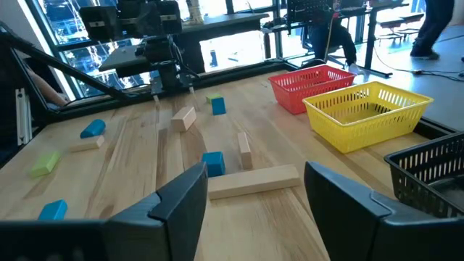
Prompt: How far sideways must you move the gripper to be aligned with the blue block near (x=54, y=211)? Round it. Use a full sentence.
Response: Seen from the wrist camera, the blue block near (x=54, y=211) is offset from the fingertips by 0.25 meters to the left.

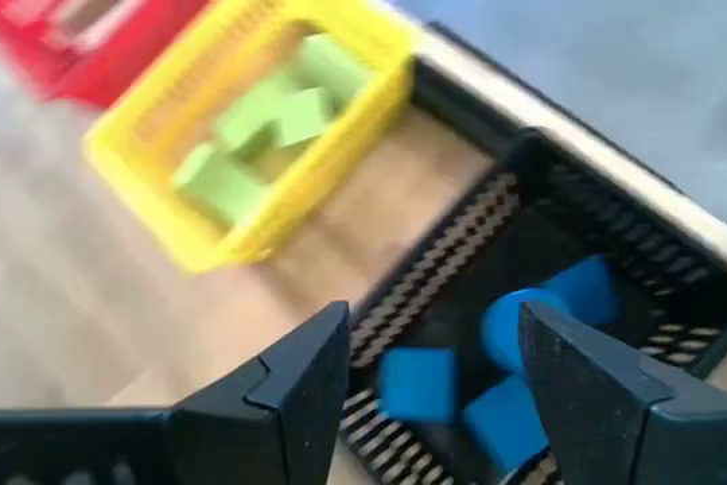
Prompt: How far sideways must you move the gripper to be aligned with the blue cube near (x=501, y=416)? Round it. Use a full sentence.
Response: Seen from the wrist camera, the blue cube near (x=501, y=416) is offset from the fingertips by 0.03 meters to the right.

